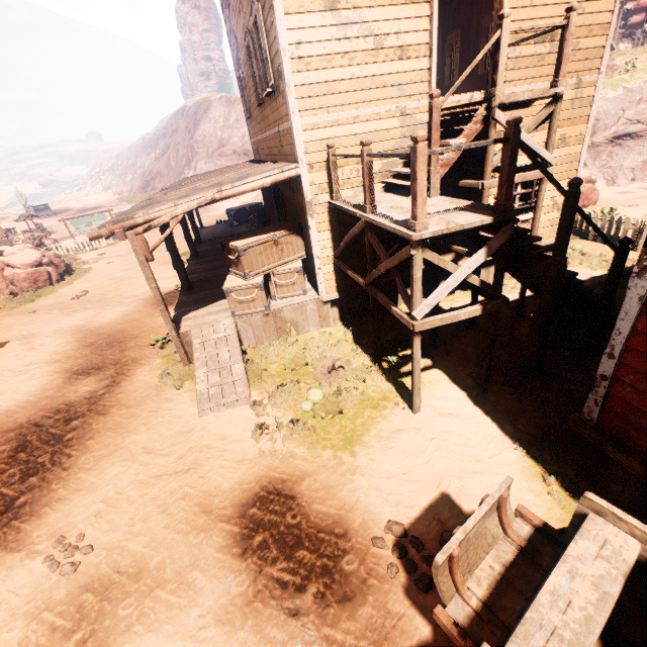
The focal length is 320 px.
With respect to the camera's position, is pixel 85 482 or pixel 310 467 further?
pixel 85 482

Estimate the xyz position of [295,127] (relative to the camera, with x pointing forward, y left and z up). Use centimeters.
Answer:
(675, 58, 408)

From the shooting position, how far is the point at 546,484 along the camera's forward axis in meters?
4.53

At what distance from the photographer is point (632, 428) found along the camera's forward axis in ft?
11.9

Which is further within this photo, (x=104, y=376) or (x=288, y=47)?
(x=104, y=376)

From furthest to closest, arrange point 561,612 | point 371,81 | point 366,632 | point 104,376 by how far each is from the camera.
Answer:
point 104,376, point 371,81, point 366,632, point 561,612

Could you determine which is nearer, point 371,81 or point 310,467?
point 310,467

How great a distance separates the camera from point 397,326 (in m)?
8.76

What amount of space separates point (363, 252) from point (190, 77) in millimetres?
84173

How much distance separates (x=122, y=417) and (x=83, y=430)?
0.79 meters

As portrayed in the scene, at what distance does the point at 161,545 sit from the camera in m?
4.58

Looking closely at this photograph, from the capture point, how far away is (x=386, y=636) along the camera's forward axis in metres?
3.44

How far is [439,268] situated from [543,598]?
17.8 feet

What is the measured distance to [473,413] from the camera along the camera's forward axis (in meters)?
5.82

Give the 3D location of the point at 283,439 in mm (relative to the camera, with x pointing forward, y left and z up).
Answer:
(5789, 715, -2071)

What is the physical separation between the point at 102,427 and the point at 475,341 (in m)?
8.55

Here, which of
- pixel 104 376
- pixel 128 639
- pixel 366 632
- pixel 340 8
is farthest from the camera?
pixel 104 376

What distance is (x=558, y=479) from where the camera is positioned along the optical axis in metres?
4.53

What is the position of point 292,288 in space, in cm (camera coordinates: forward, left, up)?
(884, 84, 95)

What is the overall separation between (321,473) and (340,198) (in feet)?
18.7

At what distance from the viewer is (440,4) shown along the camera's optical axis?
12.4 metres

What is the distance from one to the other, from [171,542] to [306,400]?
3.07m

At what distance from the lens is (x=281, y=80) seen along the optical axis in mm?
6773
